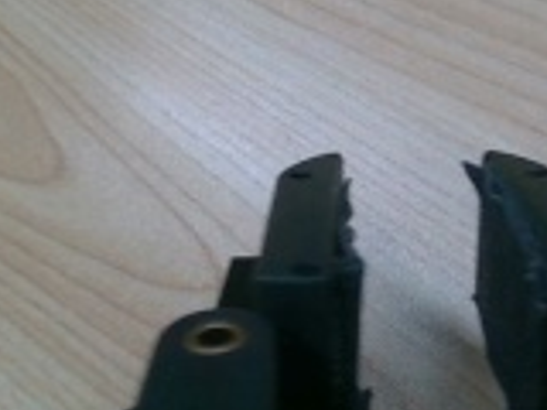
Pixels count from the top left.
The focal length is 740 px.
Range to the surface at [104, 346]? About 12.3 centimetres.
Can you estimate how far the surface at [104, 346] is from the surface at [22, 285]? About 2.0 centimetres.
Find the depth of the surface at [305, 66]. About 15.0 centimetres.
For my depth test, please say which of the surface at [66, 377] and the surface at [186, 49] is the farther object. The surface at [186, 49].
